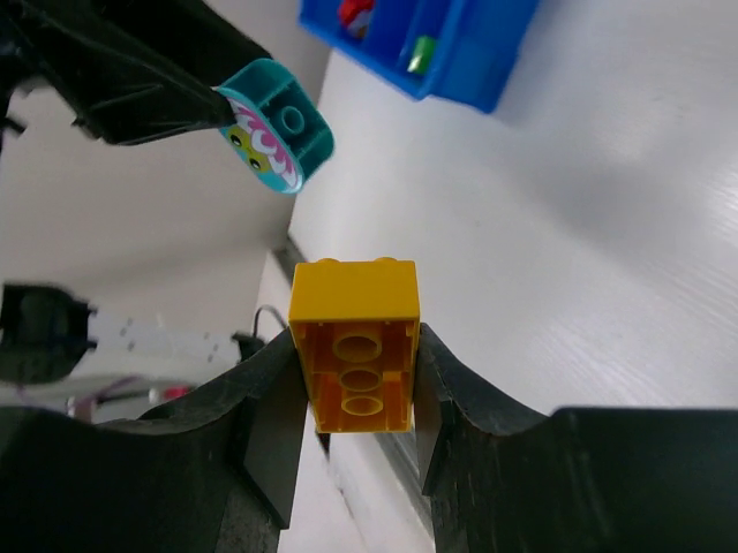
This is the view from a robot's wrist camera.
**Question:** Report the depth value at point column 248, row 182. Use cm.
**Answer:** Looks like 81.1 centimeters.

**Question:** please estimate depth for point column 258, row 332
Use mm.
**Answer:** It's about 952 millimeters away.

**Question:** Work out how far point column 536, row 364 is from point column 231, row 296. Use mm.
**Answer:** Looks like 711 millimeters.

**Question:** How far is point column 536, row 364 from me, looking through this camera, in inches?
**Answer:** Estimated at 14.6 inches.

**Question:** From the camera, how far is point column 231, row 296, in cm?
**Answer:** It's about 93.3 centimeters away.

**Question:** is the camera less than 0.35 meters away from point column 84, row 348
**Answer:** nope

